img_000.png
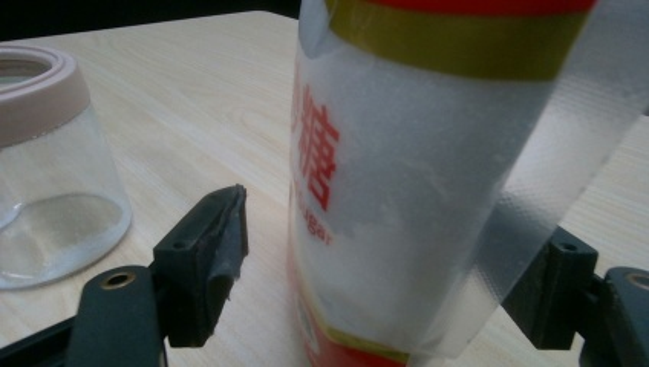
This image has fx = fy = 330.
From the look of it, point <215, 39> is 52.2 cm from the camera.
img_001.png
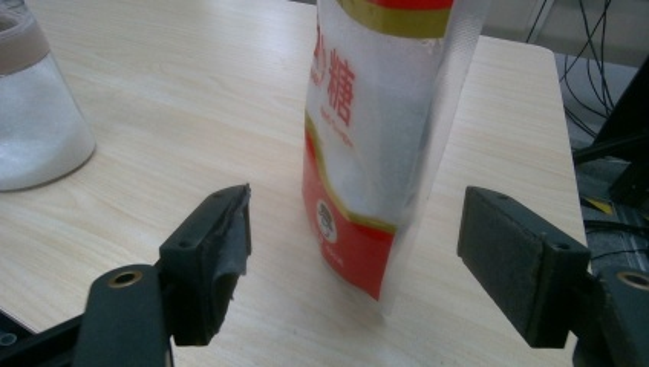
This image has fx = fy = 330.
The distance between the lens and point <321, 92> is 13.8 cm.
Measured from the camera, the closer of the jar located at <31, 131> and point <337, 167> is point <337, 167>.
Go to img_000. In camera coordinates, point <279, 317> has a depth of 15.7 cm.
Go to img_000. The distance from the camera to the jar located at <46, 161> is 13.6 cm.
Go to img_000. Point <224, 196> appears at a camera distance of 8.9 cm.
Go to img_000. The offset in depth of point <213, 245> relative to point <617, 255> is -12.5 cm.
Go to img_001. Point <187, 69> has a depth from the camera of 38.3 cm.
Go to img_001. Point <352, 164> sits 13.3 cm from the camera.
